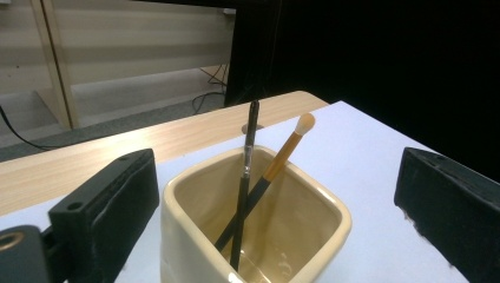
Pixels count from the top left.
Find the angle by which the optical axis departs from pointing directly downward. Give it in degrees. Approximately 58 deg.
